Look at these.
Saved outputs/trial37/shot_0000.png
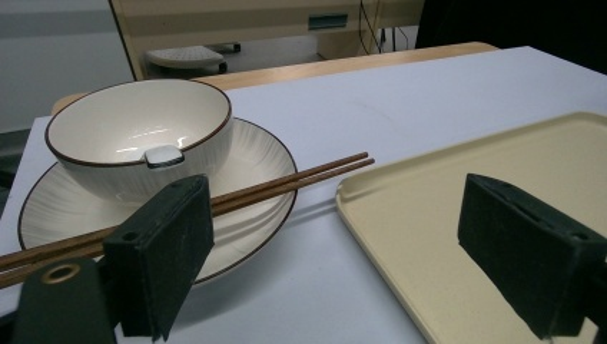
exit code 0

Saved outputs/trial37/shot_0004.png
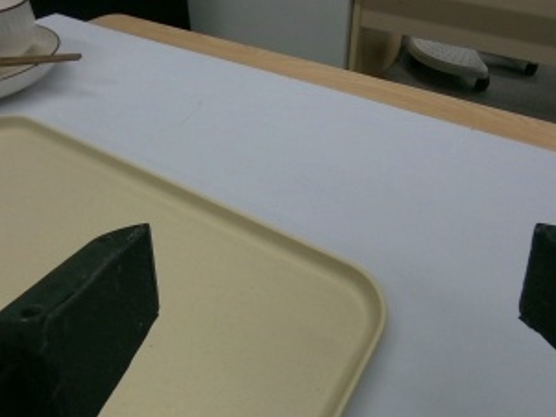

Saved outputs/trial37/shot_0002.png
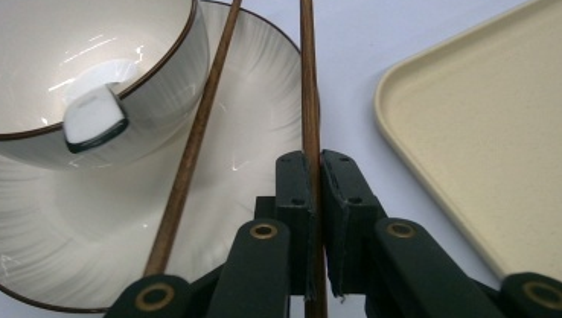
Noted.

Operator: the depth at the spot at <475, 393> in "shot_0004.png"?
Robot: 18.8 centimeters
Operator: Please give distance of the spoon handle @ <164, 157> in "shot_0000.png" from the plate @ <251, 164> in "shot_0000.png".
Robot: 12.5 centimeters
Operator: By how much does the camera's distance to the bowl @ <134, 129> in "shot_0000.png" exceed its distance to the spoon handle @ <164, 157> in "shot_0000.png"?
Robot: 9.7 centimeters
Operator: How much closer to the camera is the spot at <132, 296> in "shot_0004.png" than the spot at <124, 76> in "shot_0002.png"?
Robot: 10.4 centimeters
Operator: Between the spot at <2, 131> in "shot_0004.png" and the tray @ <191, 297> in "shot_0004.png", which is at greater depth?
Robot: The spot at <2, 131> in "shot_0004.png"
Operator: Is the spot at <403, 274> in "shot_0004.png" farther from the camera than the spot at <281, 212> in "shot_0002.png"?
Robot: Yes
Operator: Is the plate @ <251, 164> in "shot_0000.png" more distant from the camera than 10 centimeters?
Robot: Yes
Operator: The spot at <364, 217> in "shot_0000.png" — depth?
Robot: 24.4 centimeters
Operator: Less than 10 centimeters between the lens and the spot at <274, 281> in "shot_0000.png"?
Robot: No
